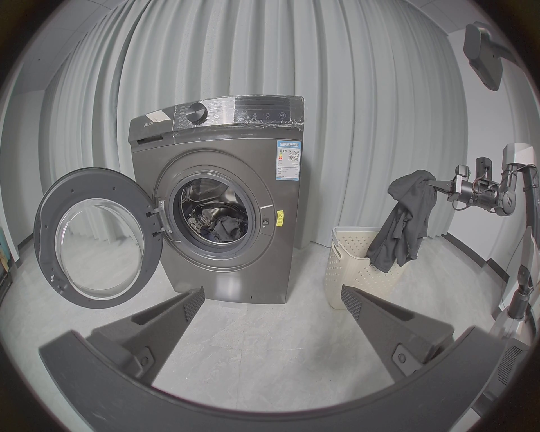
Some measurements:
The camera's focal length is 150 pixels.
1. Looking at this photo, what's the depth of the spot at (305, 342) (inches)? Roughly is fine. Write numbers in words.
Nineteen inches
2. Depth to the spot at (287, 221), please. Use inches. Roughly is fine. Write numbers in words.
Eighteen inches
3. How far from the camera would you say the spot at (289, 254) is (inches)? Roughly is fine. Write numbers in words.
Twenty inches
4. Does the spot at (325, 128) fall at a range of less than 10 inches from the camera? Reply YES or NO.
NO
5. need distance the spot at (325, 128) to the spot at (287, 221)
Use inches. Roughly is fine. Write numbers in words.
Thirty inches
6. The spot at (191, 126) is how far from the camera (inches)? Roughly is fine. Write numbers in words.
Thirteen inches
7. Which would the camera see as farther away: the spot at (268, 154) or the spot at (212, 196)?
The spot at (212, 196)
8. Distance between the spot at (305, 342) and the spot at (191, 126) please
Use inches. Roughly is fine. Write numbers in words.
Thirty-four inches
